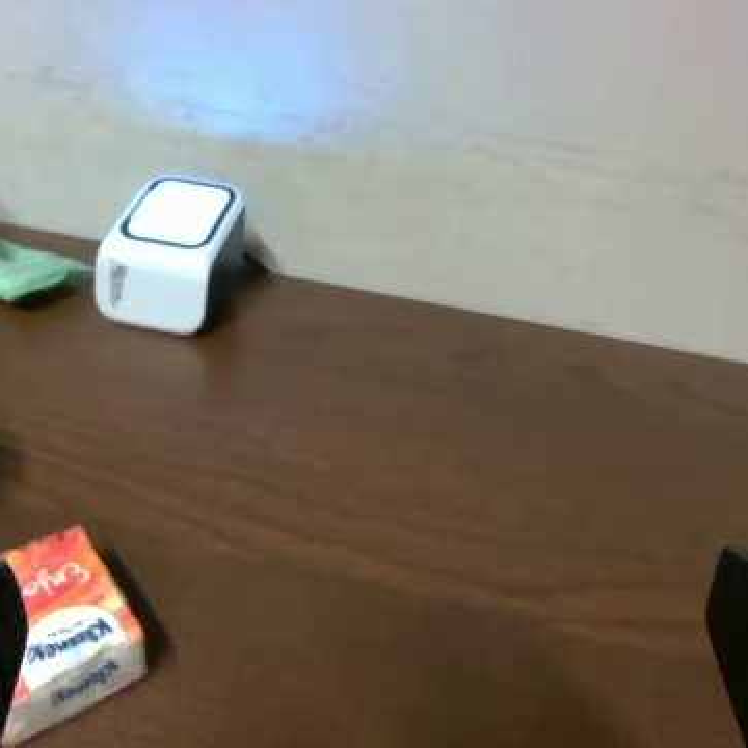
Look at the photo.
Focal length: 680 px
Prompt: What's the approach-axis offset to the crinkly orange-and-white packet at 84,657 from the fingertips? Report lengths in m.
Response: roughly 0.100 m

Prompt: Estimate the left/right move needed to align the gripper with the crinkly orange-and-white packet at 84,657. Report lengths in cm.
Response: left: 9.7 cm

